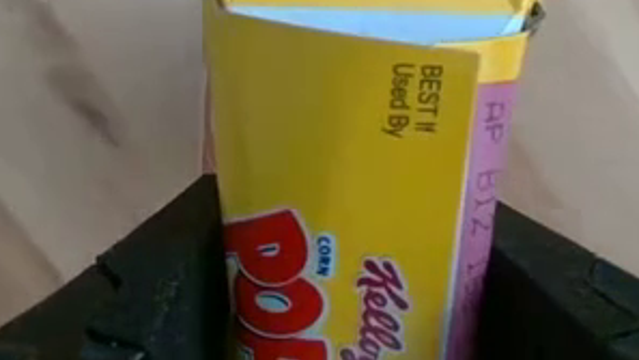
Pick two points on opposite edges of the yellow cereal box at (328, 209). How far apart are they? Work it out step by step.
Actual size ≈ 2.9 cm
Endpoints: (222, 209), (491, 209)
Size in the image = 491 - 222 = 269 px
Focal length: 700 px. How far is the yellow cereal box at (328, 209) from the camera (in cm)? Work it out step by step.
Depth = focal length * actual size / size in the image = 700 * 2.9 / 269 = 7.5 cm
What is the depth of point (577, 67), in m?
0.211
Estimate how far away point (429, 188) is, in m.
0.072
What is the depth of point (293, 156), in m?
0.073
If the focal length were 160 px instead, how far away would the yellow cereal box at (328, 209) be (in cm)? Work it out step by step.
Depth = focal length * actual size / size in the image = 160 * 2.9 / 269 = 1.7 cm
